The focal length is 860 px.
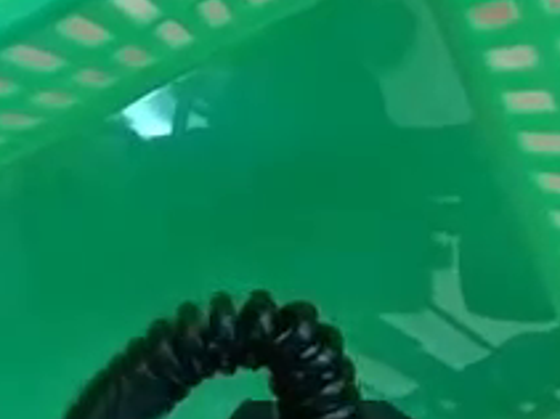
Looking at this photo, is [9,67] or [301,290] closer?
[9,67]

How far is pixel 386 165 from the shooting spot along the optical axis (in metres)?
0.15

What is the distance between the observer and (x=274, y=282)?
153 millimetres

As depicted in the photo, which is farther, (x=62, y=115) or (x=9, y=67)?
(x=62, y=115)

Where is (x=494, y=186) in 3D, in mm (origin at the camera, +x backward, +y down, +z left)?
(-150, -4, -37)

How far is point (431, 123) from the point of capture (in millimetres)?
148

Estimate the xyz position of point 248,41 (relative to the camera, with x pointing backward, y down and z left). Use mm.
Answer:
(-144, -27, 5)

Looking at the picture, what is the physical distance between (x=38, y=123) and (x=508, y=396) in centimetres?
9.5

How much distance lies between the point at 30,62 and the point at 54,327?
64 millimetres

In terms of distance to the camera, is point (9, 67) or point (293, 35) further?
point (293, 35)

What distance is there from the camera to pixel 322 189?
150mm

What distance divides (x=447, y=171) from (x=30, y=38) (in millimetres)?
79

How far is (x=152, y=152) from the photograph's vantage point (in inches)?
5.81

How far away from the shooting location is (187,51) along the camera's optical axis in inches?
5.49

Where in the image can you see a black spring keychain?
(197, 338)

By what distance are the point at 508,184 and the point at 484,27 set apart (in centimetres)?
2.7

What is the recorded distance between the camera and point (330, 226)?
151mm

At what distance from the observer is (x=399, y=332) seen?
155mm
